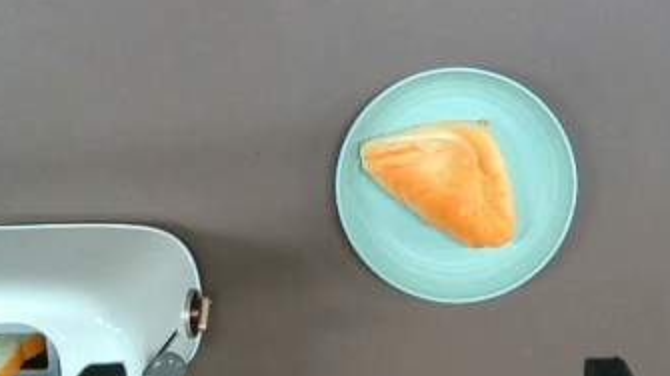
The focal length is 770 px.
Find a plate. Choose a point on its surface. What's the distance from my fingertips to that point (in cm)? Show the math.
Where the fingertips would meet: pixel (364, 355), depth ≈ 15.5 cm
Plate: pixel (407, 253), depth ≈ 66.1 cm
Forward = object depth - fingertip depth = 66.1 - 15.5 = 50.6 cm
Right of the fingertips ≈ 0.5 cm
Down from the fingertips ≈ 8.6 cm
Straight-line distance = √(forward² + right² + down²) = √(50.6² + 0.5² + 8.6²) = 51.3 cm
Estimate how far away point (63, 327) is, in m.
0.513
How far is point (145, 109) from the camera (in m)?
0.657
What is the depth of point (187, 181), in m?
0.664
